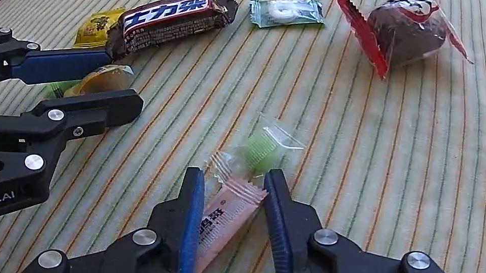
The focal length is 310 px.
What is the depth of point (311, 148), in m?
0.135
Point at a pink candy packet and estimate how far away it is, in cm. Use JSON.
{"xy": [234, 203], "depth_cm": 11.0}
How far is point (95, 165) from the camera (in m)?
0.142
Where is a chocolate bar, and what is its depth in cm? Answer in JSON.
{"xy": [178, 16], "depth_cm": 17.3}
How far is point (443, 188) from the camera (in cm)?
11.2
